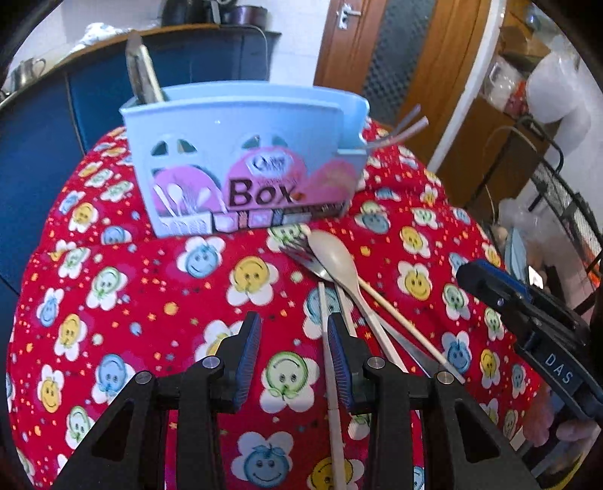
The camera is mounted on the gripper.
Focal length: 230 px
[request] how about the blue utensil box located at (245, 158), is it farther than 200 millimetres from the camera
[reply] nope
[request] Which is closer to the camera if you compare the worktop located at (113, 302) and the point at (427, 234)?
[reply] the worktop located at (113, 302)
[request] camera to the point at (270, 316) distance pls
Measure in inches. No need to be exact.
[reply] 6 inches
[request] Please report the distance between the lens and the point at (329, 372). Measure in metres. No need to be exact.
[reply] 0.13 metres
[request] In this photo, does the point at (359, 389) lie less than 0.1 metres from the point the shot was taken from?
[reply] yep
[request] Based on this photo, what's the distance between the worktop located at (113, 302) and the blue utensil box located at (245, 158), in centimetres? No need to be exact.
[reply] 14 centimetres
